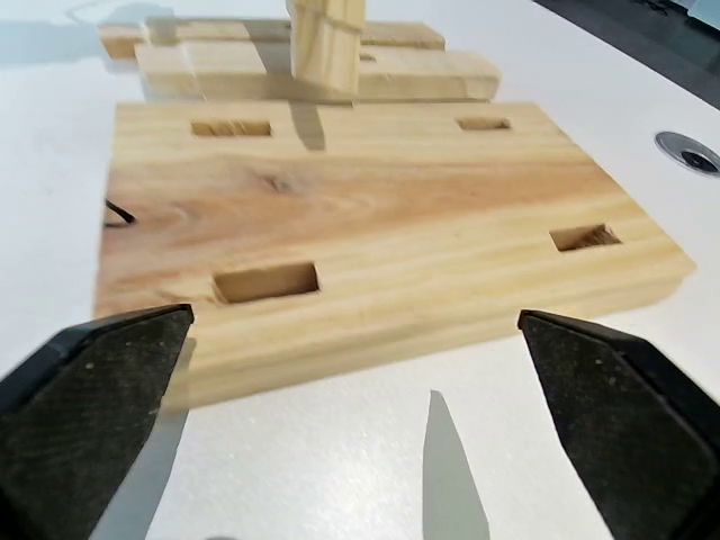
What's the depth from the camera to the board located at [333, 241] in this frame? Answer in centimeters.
13.3 cm.
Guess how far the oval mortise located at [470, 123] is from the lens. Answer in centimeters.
20.3 cm.
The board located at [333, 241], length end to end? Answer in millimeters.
243 mm.
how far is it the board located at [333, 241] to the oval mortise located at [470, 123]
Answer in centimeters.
13.1 cm.
